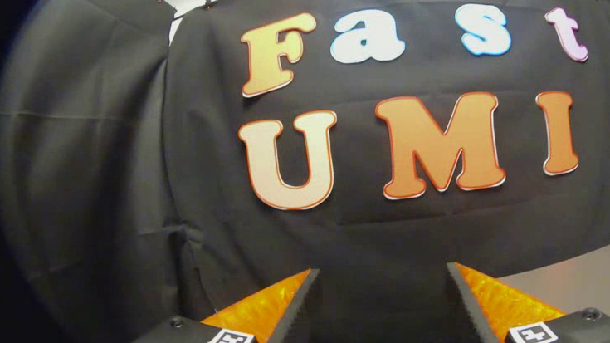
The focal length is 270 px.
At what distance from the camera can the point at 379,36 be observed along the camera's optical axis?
78.8 centimetres

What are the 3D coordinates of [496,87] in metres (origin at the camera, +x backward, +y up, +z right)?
(-0.650, 0.305, 0.575)

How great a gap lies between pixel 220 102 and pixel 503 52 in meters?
1.030

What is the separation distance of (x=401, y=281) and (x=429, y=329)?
27.6 cm

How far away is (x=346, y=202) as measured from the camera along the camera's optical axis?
816mm

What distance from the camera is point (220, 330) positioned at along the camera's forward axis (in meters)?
0.082

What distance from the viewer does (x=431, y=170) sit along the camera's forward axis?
2.370 feet

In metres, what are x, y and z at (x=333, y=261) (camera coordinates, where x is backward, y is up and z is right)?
(-0.849, -0.336, 0.078)

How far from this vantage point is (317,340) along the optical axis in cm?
90.0

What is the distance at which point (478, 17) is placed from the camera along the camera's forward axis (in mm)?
670

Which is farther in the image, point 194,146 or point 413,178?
point 194,146

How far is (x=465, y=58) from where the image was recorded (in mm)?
690

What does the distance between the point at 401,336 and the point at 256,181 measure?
0.825 m

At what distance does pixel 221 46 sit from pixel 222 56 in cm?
6.1

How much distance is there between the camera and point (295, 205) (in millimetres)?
872

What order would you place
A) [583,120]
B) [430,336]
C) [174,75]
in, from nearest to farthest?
1. [583,120]
2. [430,336]
3. [174,75]

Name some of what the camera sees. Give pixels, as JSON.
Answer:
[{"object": "black cloth wall", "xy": [119, 185]}]
